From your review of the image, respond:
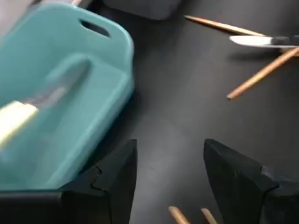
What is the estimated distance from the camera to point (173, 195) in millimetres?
222

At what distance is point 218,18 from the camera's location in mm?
302

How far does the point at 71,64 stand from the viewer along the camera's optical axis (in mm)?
297

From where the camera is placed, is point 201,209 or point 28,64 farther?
point 28,64

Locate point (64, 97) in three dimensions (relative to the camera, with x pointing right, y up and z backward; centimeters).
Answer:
(-11.4, 1.9, -28.0)

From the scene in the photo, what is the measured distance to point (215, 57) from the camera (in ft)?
0.913

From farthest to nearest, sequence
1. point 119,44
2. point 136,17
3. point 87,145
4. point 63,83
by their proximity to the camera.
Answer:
1. point 136,17
2. point 63,83
3. point 119,44
4. point 87,145

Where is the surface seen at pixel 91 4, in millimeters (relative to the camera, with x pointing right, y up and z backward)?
(-92, 171, -332)

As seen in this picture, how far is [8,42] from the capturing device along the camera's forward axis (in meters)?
0.230

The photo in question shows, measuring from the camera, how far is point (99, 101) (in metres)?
0.274

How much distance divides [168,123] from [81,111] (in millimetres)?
113

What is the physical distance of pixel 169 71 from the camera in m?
0.280

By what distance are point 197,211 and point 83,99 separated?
0.630ft

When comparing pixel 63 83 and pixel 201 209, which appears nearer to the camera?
pixel 201 209

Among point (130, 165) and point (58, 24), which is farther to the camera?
point (58, 24)

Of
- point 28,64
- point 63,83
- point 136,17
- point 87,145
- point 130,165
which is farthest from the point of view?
point 136,17

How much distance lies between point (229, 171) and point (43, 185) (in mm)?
229

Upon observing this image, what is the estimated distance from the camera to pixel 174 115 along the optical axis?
0.840 ft

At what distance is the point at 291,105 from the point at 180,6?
0.697ft

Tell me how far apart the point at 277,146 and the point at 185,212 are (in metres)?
0.122

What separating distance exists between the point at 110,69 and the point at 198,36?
13.4cm

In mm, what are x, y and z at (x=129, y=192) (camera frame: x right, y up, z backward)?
(-8, -33, -85)

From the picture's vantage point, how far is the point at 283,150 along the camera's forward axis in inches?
8.76
